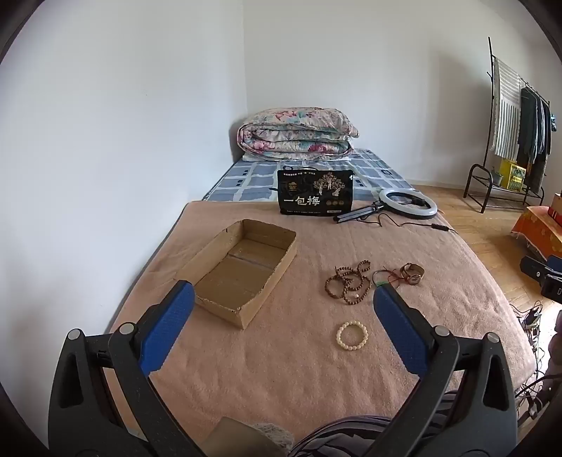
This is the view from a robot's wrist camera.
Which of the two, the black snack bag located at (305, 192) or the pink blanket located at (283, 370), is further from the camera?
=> The black snack bag, I'd say.
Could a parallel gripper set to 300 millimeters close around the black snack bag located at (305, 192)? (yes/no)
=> Yes.
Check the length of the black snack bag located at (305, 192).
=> I'd put the black snack bag located at (305, 192) at 236 millimeters.
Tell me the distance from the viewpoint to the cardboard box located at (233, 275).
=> Looks like 474 millimeters.
